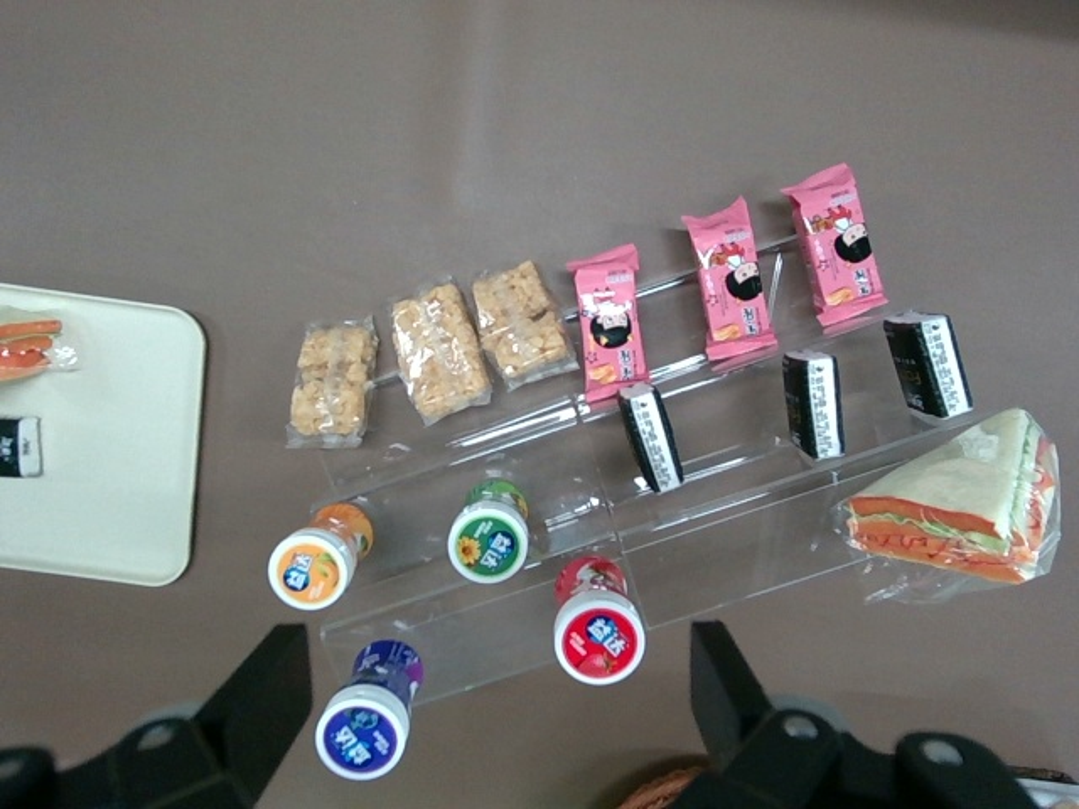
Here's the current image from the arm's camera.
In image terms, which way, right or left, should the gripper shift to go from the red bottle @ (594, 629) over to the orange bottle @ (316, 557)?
left
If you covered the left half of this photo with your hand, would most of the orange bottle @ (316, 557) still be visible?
no
